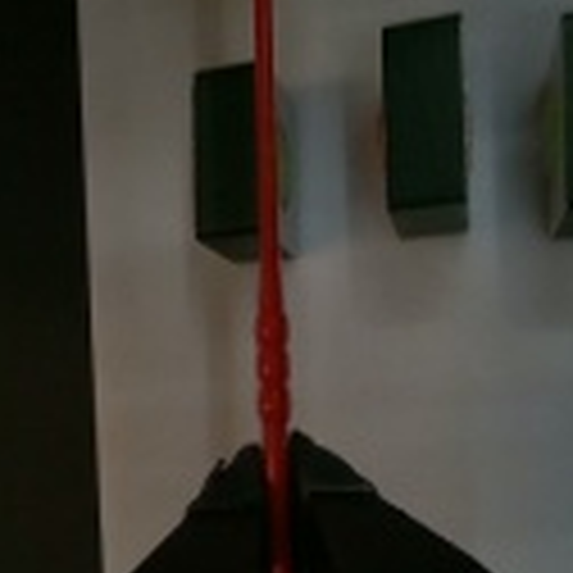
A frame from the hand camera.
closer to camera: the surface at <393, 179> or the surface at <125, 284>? The surface at <393, 179>
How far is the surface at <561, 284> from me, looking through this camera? Approx. 22.9 centimeters
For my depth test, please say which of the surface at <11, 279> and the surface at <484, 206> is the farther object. The surface at <11, 279>
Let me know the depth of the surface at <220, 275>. Approx. 26.1 centimeters
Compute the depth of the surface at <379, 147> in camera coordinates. Approx. 25.0 centimeters
